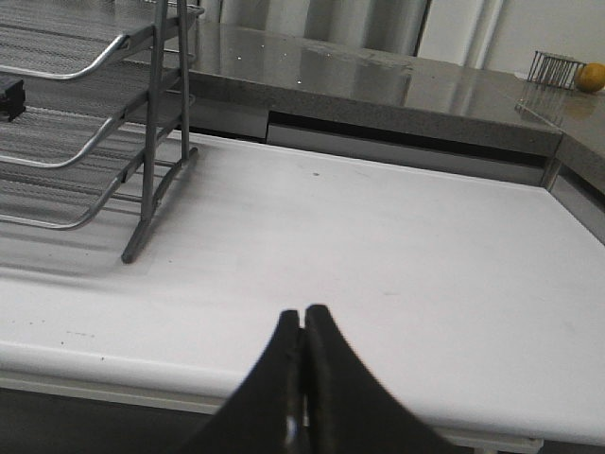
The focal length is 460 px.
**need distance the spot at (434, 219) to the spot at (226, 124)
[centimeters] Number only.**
35.1

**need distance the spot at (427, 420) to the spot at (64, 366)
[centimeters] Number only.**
26.1

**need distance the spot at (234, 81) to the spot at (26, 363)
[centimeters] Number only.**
48.8

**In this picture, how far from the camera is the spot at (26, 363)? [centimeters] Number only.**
32.7

